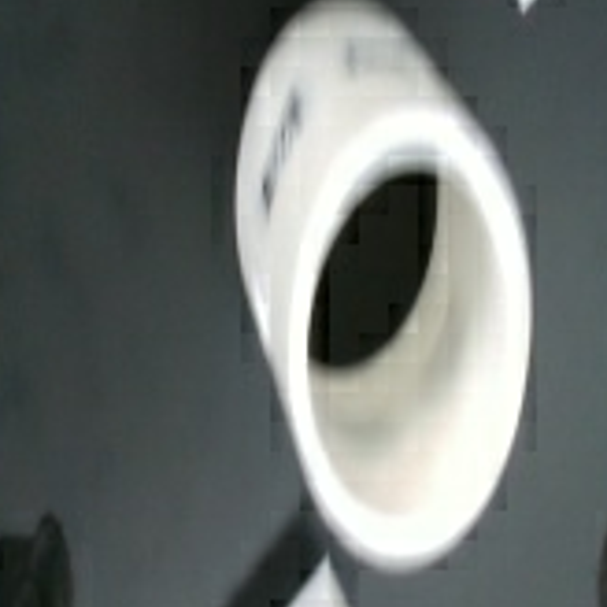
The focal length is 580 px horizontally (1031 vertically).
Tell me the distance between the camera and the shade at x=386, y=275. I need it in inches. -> 10.0
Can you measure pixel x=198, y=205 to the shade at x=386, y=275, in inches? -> 3.2
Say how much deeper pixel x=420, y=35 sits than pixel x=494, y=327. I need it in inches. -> 1.9
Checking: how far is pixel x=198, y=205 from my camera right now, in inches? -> 9.4
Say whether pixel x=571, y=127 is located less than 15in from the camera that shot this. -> yep
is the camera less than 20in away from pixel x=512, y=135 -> yep
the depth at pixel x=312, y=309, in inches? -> 9.9
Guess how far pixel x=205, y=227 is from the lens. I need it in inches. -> 9.5
